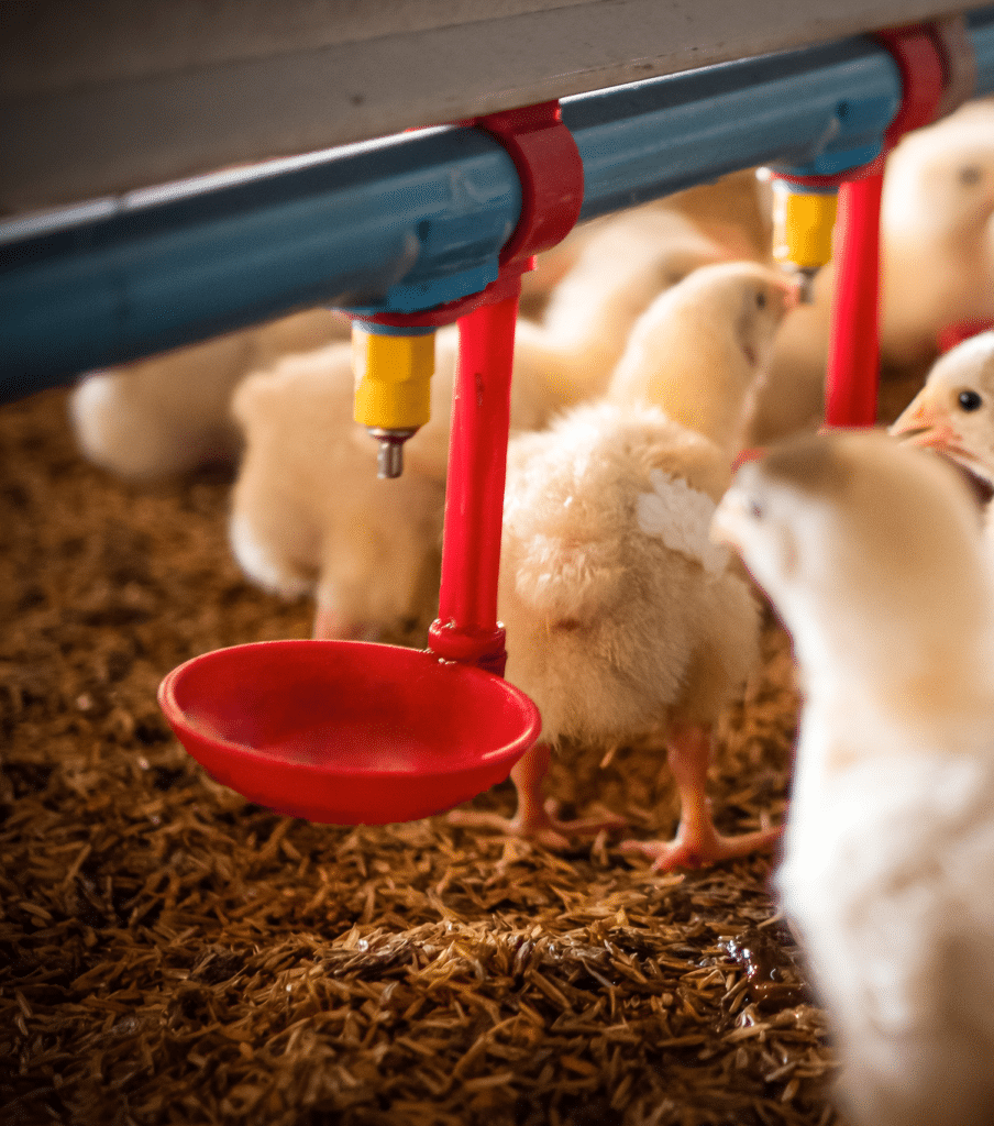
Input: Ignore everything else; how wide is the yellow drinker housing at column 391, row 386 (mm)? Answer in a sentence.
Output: For the yellow drinker housing at column 391, row 386, the width is 14 mm.
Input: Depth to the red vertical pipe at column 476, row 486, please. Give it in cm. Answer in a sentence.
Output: Looking through the camera, the red vertical pipe at column 476, row 486 is about 37.2 cm away.
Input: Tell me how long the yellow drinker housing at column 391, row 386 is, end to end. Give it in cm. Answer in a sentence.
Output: Lengthwise, the yellow drinker housing at column 391, row 386 comes in at around 2.8 cm.
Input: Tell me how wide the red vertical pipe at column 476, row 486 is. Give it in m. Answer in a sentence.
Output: The width of the red vertical pipe at column 476, row 486 is 0.011 m.
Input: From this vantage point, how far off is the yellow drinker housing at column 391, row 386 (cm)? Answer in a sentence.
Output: From where the picture was taken, the yellow drinker housing at column 391, row 386 is about 34.6 cm away.
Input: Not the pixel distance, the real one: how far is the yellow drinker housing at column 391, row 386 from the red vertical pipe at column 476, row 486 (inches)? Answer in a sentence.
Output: The yellow drinker housing at column 391, row 386 and the red vertical pipe at column 476, row 486 are 1.4 in apart.
